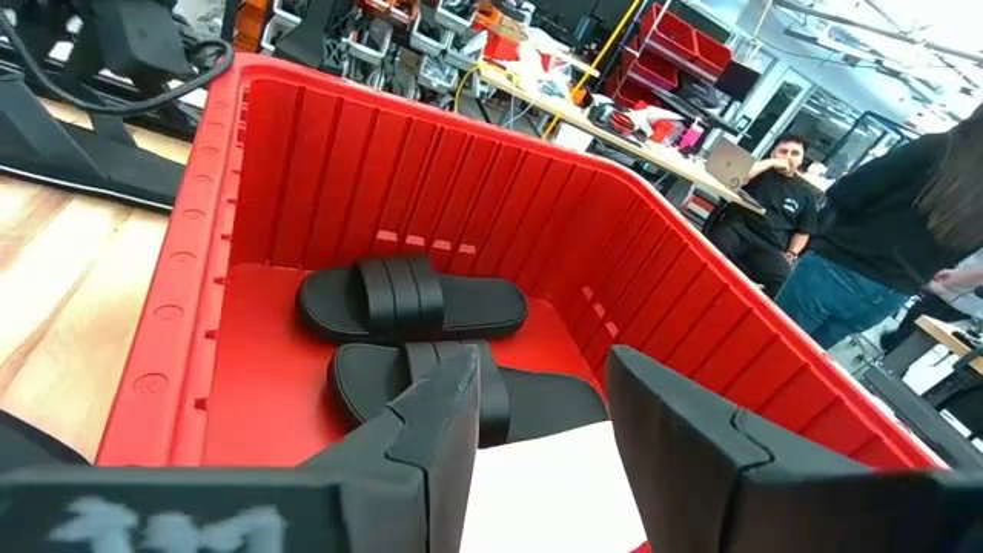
Lateral offset direction of the black slide seen at column 384, row 301 relative to the TCP: left or right?
=> left
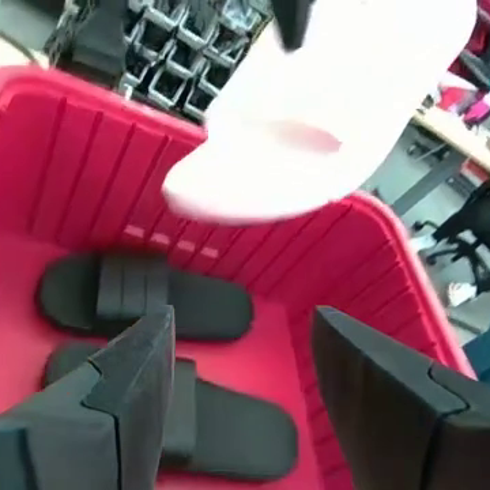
Lateral offset direction of the black slide seen at column 102, row 290 relative to the TCP: left or right?
=> left
